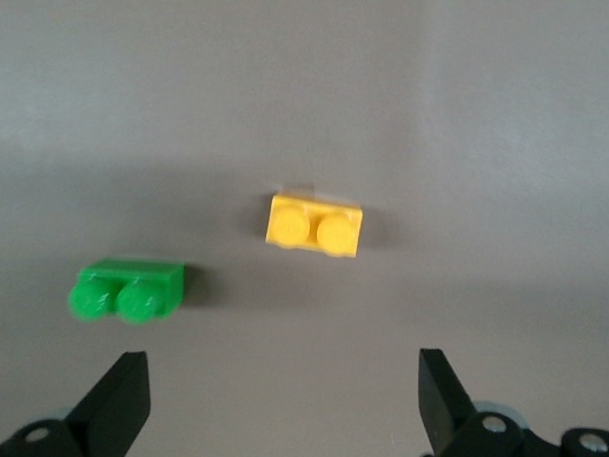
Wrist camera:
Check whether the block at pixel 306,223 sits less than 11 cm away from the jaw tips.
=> Nope
